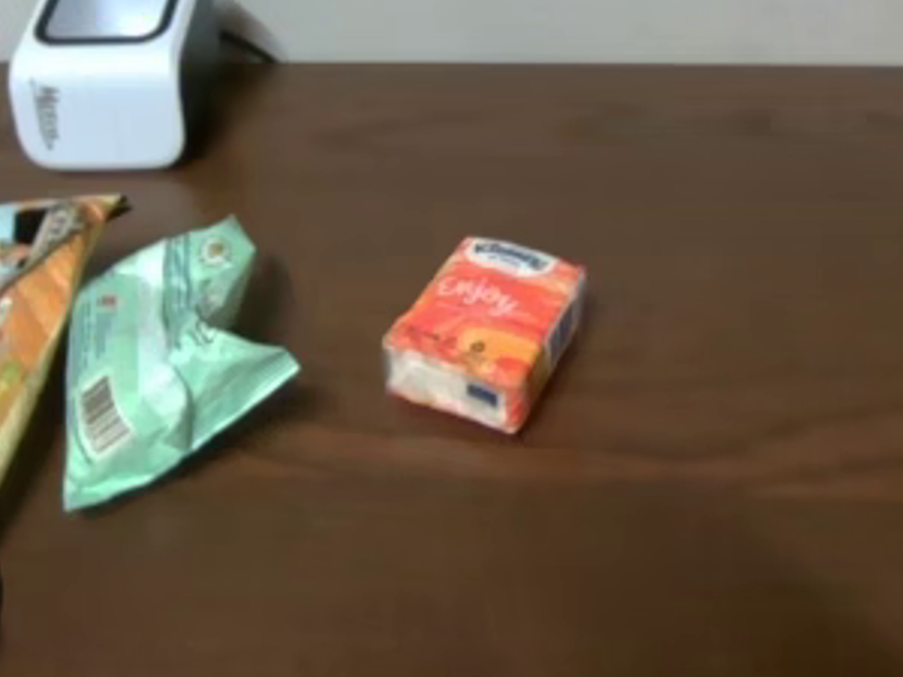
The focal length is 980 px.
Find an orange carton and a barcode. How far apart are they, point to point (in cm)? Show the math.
Orange carton: pixel (477, 341), depth ≈ 33.0 cm
Barcode: pixel (103, 428), depth ≈ 30.9 cm
Difference in the image plane ≈ 12.1 cm
Depth difference = 33.0 − 30.9 = 2.1 cm
Straight-line distance = √(difference in the image plane² + depth difference²) = √(12.1² + 2.1²) = 12.3 cm
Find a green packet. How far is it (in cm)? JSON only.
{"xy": [170, 374], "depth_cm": 31.1}
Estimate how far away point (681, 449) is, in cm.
32.6
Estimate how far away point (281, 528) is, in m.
0.30
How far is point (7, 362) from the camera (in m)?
0.33
